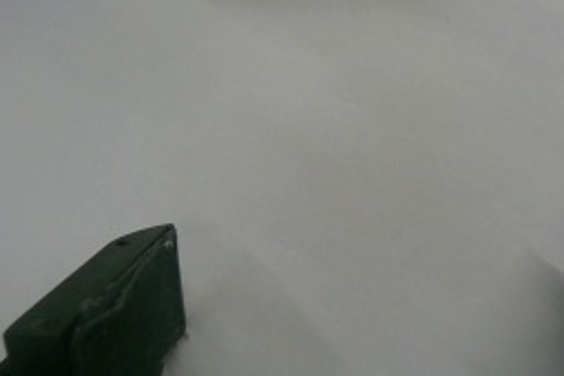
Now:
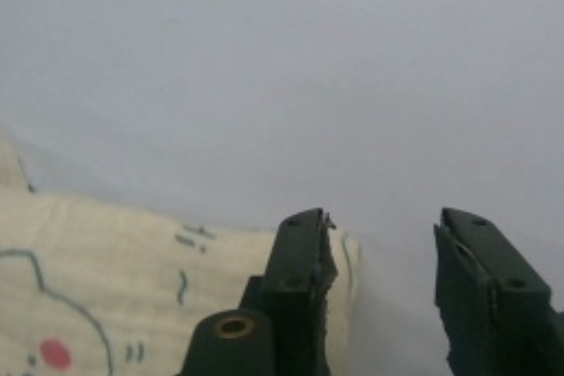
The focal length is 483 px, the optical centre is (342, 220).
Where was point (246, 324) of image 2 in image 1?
on the gripper
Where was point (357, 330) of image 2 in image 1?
out of view
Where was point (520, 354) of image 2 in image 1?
on the gripper
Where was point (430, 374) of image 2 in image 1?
out of view
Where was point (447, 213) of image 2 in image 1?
on the gripper
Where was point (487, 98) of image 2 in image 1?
out of view
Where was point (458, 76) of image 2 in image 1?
out of view
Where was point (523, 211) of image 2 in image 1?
out of view
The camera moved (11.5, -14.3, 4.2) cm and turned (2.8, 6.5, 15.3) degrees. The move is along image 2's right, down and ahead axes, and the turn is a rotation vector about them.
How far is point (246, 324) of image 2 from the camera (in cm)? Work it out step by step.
In image 1: it moves with the camera, so can't triangulate
Depth ≈ 7.1 cm
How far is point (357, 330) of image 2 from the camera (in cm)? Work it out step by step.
In image 1: out of view, so can't triangulate
Depth ≈ 13.5 cm
